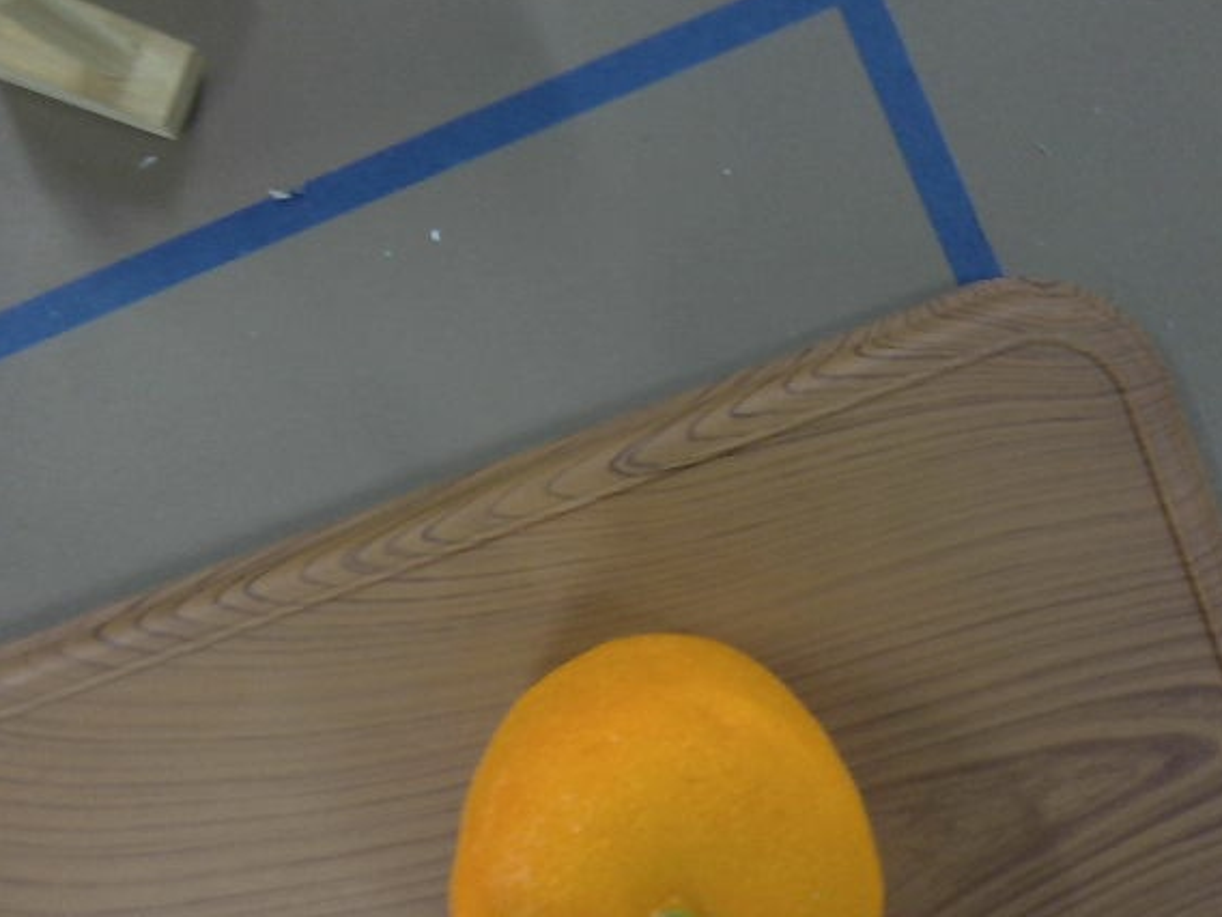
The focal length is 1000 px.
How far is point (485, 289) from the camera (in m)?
0.22
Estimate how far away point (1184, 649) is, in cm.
20.6
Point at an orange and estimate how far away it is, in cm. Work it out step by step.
Position in the image: (659, 782)
Opposite edges: (474, 776), (848, 776)
Size in the image = 848 - 474 = 374 px
True size: about 6.3 cm
Depth = focal length * true size / size in the image = 1000 * 6.3 / 374 = 16.8 cm
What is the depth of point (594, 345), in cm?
22.3
